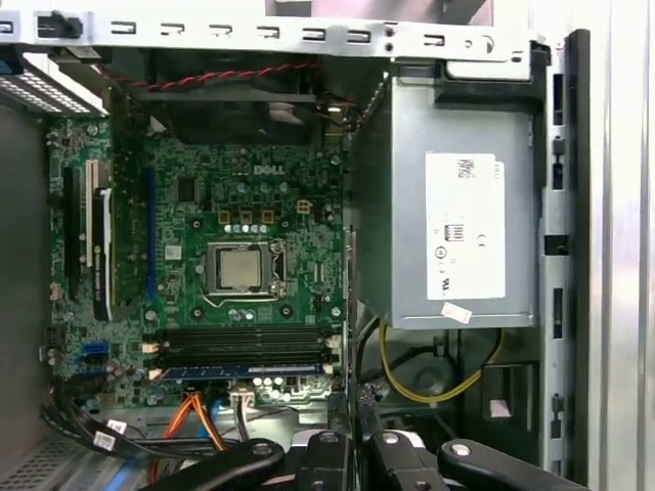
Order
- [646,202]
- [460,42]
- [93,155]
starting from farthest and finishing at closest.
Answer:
[646,202], [93,155], [460,42]

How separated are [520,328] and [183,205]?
0.889 feet

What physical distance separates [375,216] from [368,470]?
6.47 inches

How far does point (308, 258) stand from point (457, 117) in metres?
0.179

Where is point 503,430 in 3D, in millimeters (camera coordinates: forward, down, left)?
(271, 121, -119)

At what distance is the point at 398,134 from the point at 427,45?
0.147 ft

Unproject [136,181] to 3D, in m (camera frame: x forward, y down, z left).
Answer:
(0.306, -0.053, 0.144)

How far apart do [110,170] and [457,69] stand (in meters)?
0.225

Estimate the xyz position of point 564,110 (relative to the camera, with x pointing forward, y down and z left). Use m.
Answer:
(0.210, -0.073, -0.125)

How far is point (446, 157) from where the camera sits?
8.49 inches

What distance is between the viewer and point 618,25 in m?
0.384

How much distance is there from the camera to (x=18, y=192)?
0.305 meters

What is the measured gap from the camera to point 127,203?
0.289 meters

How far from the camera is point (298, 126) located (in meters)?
0.264

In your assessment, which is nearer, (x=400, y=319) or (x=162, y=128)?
(x=400, y=319)

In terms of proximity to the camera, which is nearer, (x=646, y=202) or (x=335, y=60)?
(x=335, y=60)

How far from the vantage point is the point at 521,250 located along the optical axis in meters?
0.219

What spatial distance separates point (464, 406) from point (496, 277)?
0.189 m

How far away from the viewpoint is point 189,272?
13.51 inches

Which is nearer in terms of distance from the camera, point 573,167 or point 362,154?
point 573,167

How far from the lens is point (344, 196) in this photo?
0.360 metres

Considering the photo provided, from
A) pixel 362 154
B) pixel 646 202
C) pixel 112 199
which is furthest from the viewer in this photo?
pixel 646 202

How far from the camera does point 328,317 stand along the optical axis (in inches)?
13.95
